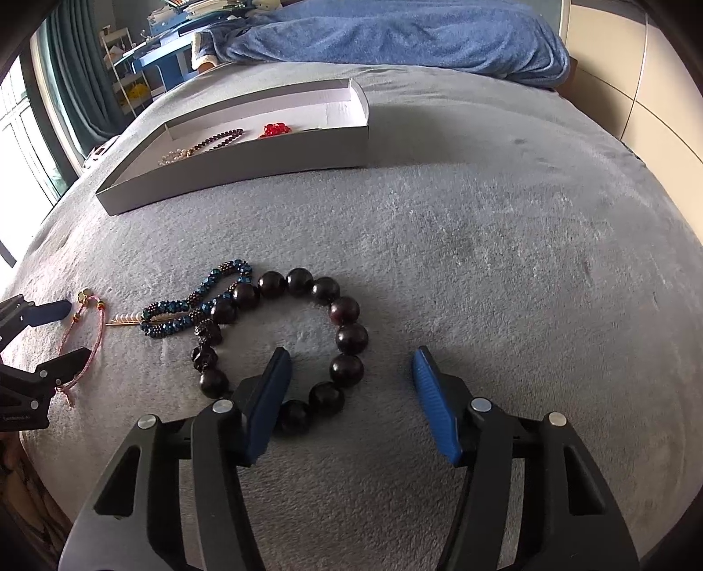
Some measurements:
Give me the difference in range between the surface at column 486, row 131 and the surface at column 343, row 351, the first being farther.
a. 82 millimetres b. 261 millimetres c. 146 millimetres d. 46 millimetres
c
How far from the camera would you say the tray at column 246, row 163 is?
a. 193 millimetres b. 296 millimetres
a
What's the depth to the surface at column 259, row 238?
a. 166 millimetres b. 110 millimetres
a
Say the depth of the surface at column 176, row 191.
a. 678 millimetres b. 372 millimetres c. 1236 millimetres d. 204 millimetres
d
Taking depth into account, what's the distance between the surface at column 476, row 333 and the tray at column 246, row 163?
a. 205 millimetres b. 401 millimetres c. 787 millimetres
a
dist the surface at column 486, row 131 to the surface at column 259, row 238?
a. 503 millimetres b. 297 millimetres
b
